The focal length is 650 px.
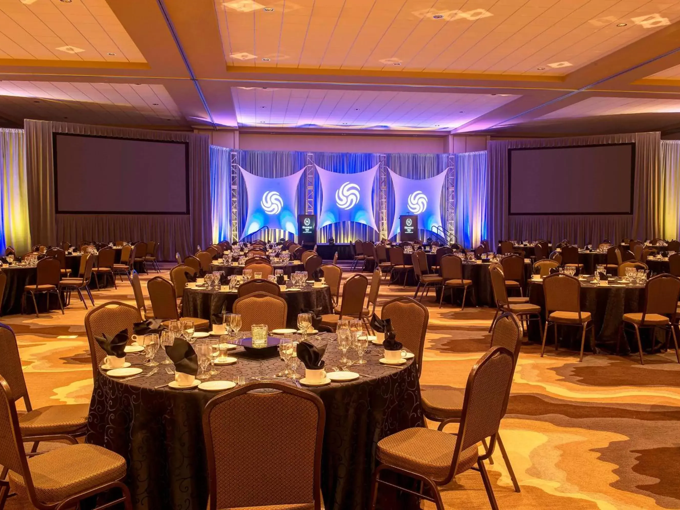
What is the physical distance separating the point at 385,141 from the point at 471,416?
18.8 metres

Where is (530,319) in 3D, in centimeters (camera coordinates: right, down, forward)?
(234, 78, 796)

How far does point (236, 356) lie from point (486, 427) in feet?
4.66

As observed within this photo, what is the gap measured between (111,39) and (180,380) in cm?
826

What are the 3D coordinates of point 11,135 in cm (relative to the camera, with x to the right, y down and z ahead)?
(-830, -303, 1649)

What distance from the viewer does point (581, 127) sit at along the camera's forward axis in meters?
19.8

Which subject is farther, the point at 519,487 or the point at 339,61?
the point at 339,61

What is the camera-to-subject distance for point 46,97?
48.6ft

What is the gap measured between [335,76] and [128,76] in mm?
3753

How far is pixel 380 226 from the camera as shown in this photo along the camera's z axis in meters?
20.8

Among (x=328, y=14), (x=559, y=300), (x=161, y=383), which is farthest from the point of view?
(x=328, y=14)

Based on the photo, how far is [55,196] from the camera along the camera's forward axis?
16.5 meters

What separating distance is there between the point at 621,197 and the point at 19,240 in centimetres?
1618

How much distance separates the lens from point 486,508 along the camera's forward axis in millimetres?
3458

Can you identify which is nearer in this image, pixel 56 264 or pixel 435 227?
pixel 56 264

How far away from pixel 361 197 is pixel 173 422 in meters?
17.6

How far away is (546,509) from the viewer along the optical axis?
3.46 m

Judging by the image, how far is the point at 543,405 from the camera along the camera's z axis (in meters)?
5.27

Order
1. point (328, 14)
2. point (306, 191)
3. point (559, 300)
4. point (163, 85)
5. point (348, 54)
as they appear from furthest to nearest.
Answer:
point (306, 191)
point (163, 85)
point (348, 54)
point (328, 14)
point (559, 300)

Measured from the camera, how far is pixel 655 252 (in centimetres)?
1288

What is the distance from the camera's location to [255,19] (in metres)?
8.97

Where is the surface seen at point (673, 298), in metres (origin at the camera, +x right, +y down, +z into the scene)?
(3.45, 0.45, 6.73)

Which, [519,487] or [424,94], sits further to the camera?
[424,94]
